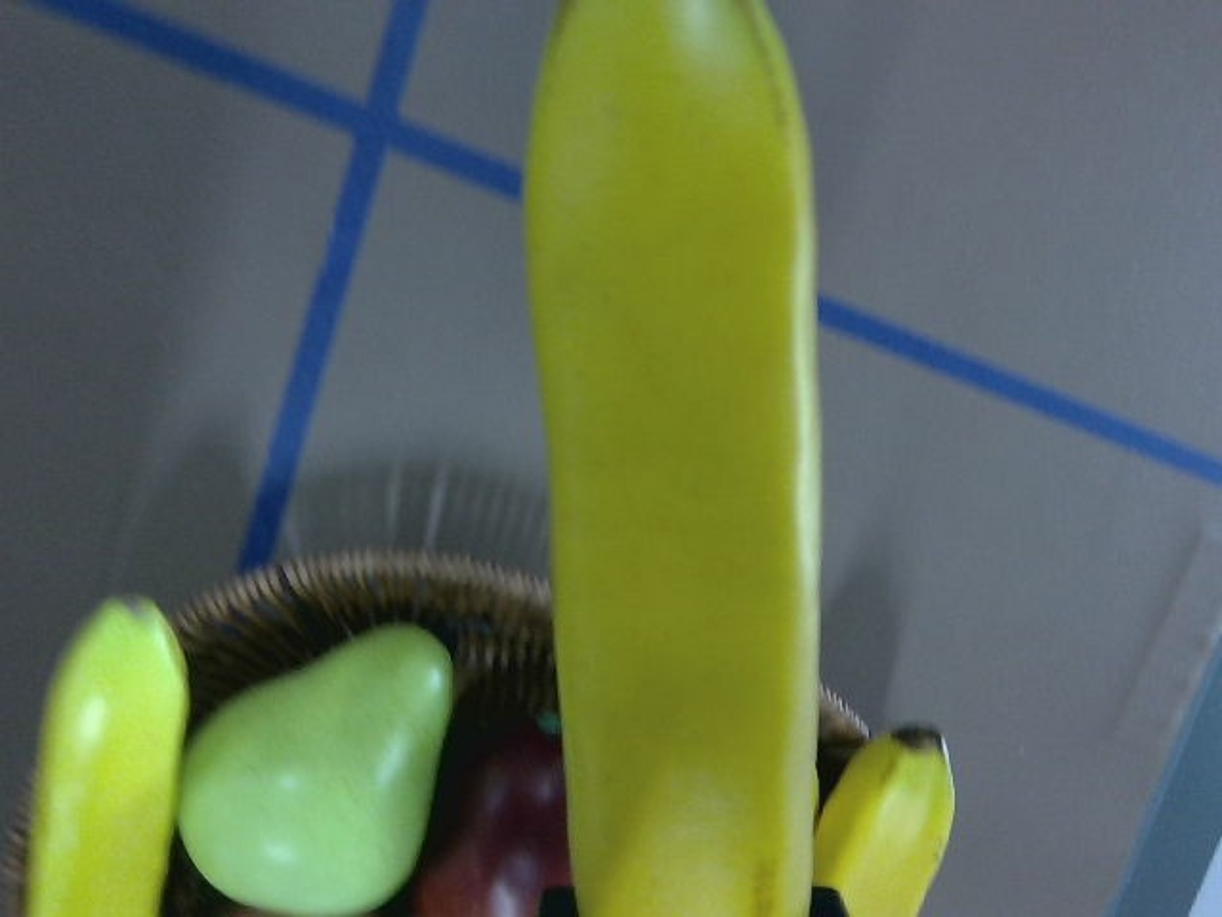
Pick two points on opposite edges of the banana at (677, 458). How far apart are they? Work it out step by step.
Physical span: about 3.7 cm
Opposite edges: (551, 461), (818, 455)
Apparent span = sqrt((818 - 551)^2 + (461 - 455)^2) = 267 px
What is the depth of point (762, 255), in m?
0.114
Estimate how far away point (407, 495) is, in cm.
31.4
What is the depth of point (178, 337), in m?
0.289
